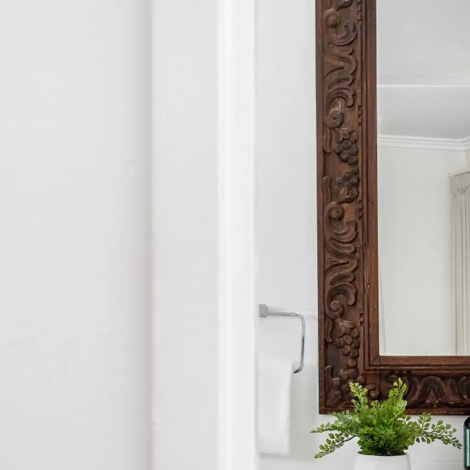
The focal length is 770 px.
camera depth of the white hand towel on rail seen at (274, 405) (m): 1.52
